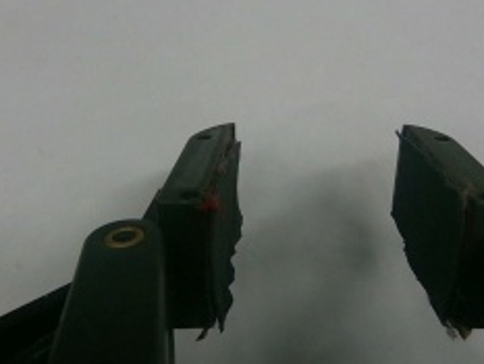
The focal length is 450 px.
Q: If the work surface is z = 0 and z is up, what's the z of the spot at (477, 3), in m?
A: Its height is 0.000m.
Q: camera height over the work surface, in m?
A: It's 0.108m up.
